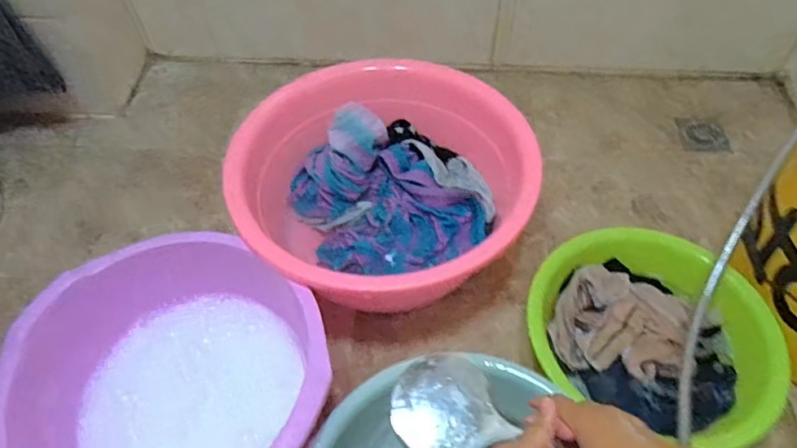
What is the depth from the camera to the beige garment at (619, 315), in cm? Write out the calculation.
Edges: (546, 325), (689, 325)
Actual size across the view ≈ 21.4 cm
Size in the image = 689 - 546 = 143 px
Focal length ≈ 540 px
Distance = focal length · actual size / size in the image = 540 · 21.4 / 143 = 80.8 cm
